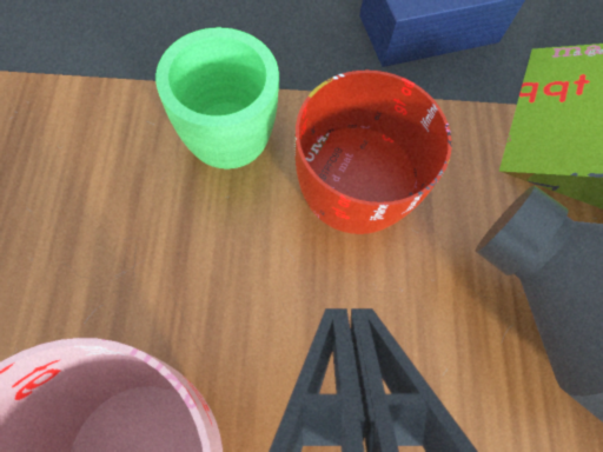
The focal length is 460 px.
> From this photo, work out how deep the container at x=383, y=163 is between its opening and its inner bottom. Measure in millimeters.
33mm.
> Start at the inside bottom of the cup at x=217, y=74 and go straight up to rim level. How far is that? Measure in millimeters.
36mm.
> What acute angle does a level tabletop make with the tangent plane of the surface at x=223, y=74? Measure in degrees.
84 degrees.
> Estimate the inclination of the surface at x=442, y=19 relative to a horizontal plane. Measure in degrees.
90 degrees.
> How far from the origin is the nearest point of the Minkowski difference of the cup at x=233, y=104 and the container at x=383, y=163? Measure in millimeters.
11mm.
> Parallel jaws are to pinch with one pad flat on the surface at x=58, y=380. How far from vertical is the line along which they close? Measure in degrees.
85 degrees.
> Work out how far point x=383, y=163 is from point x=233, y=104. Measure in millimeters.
73mm.
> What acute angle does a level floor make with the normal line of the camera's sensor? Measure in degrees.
68 degrees.
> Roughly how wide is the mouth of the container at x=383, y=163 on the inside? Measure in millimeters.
54mm.
